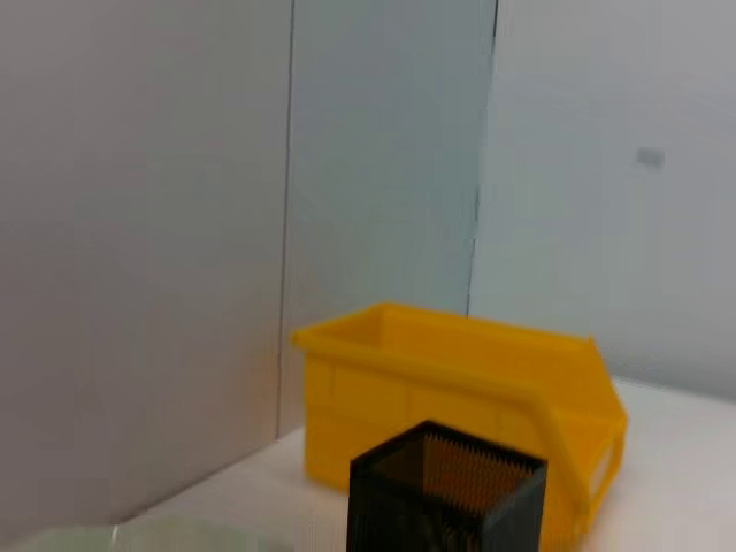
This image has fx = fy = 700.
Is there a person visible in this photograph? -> No, there is not.
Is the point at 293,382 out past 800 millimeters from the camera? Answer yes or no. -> no
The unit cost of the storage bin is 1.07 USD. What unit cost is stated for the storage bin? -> 1.07 USD
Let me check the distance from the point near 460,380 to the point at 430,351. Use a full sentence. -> The real-world distance between the point near 460,380 and the point at 430,351 is approximately 149 millimeters.
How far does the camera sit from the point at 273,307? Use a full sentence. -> The estimated depth of the point at 273,307 from the camera is 576 millimeters.
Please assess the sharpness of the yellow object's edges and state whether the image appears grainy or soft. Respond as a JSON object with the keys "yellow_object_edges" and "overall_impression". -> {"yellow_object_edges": "blurred", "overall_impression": "soft"}
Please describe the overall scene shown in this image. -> A yellow plastic bin with an open top rests on a white surface, with a black mesh container in front of it. Plain pale grey and white panels stand behind them, and part of a pale, translucent item is visible at the lower left.
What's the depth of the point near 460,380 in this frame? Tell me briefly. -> The depth of the point near 460,380 is 448 millimeters.
